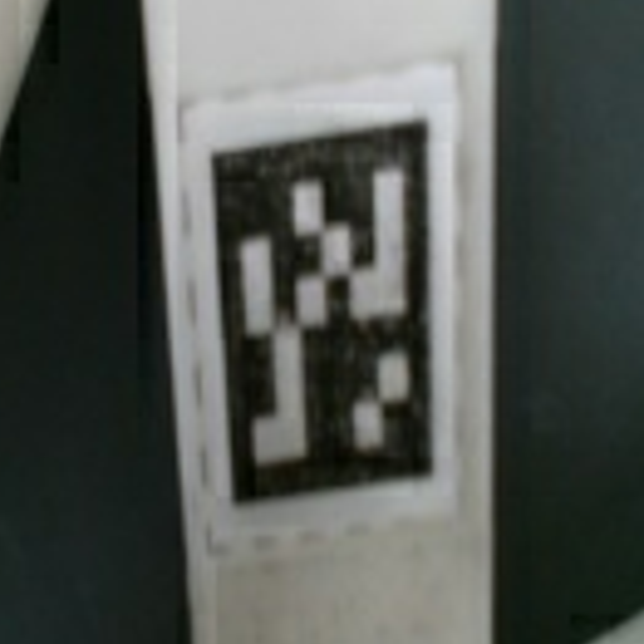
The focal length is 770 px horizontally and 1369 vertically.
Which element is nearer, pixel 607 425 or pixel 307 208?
pixel 307 208

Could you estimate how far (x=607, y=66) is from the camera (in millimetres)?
99

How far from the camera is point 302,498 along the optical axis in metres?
0.07

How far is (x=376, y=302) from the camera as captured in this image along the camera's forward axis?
7.3 centimetres

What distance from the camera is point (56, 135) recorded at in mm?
95

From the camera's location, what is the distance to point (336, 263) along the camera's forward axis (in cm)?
7.0

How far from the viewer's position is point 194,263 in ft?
0.20

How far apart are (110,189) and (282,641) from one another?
46 mm

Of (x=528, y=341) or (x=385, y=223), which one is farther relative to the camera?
(x=528, y=341)

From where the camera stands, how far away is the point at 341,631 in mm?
66

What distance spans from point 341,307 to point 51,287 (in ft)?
0.15

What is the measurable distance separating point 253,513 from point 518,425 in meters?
0.05

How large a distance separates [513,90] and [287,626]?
0.172 ft

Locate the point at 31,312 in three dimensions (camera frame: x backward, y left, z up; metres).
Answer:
(-0.099, 0.038, 0.001)

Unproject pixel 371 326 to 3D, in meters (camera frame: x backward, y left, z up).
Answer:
(-0.073, -0.005, 0.000)

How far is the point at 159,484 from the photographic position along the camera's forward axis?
0.342 feet

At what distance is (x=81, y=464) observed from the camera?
103 millimetres

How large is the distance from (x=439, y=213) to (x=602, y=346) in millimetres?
43

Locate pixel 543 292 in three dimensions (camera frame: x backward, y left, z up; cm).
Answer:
(-10.4, -2.9, 0.2)

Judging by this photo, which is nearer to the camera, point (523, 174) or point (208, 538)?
point (208, 538)
